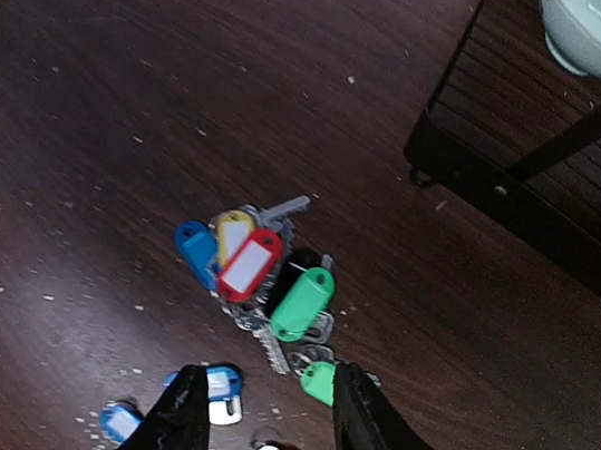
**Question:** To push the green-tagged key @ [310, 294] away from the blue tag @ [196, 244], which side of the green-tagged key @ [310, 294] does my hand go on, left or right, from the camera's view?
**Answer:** left

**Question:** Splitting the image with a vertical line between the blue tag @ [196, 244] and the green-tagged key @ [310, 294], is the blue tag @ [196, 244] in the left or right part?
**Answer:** left

